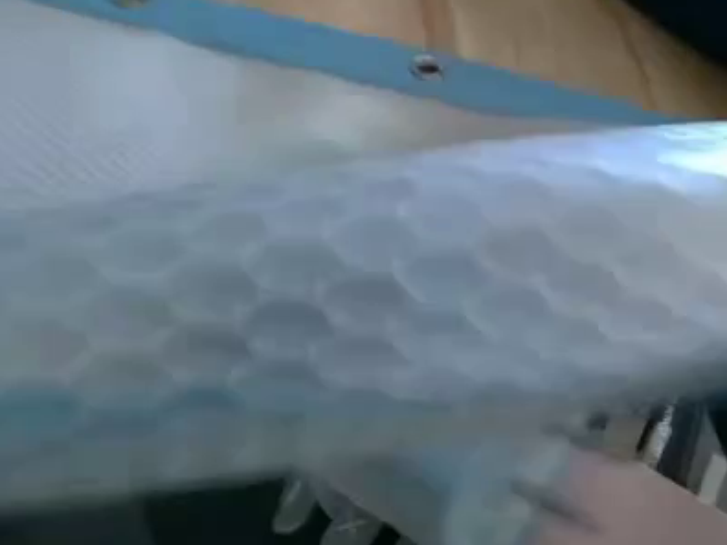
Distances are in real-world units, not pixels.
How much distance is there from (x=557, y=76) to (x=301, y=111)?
112 mm

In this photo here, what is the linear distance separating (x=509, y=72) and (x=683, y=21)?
0.105 meters

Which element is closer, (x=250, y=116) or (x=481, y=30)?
(x=250, y=116)

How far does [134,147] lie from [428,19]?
130 millimetres

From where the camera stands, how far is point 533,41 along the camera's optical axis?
0.247 m

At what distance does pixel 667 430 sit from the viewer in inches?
6.62

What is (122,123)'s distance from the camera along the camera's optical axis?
0.190 metres

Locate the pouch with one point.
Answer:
(413, 287)

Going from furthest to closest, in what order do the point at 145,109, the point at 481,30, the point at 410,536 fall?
the point at 481,30, the point at 145,109, the point at 410,536

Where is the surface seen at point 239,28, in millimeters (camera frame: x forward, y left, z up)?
(218, 43, 87)

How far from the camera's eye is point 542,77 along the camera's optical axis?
9.34 inches

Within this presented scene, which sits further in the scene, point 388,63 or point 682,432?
point 388,63

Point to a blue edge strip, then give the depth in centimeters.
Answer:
(270, 39), 21.7 centimeters

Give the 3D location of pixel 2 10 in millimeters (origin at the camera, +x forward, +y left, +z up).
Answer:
(207, 115, 85)

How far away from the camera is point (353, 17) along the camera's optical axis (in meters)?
0.238

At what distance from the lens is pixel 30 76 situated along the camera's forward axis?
0.195 meters

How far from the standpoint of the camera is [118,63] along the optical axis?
7.96 inches

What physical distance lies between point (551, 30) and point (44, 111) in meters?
0.198

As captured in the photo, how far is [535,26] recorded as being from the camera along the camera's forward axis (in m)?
0.252
